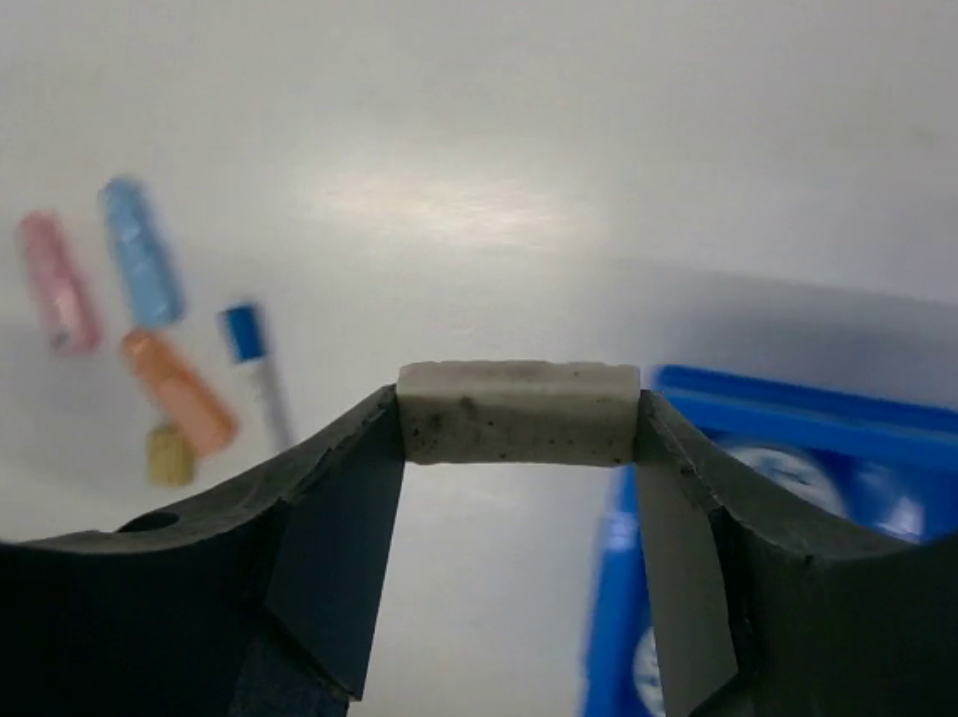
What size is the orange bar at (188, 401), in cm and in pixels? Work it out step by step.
Physical span ≈ 8.7 cm
Edges: (133, 331), (224, 447)
Span in pixels = √((224 - 133)² + (447 - 331)²) = 147 px
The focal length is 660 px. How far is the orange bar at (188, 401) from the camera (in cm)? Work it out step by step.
Depth = focal length · physical span / span in pixels = 660 · 8.7 / 147 = 39.1 cm
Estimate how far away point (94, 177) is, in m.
0.38
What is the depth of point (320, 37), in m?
0.34
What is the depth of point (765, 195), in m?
0.31
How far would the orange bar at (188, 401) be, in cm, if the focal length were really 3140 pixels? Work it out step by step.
Depth = focal length · physical span / span in pixels = 3140 · 8.7 / 147 = 185.8 cm
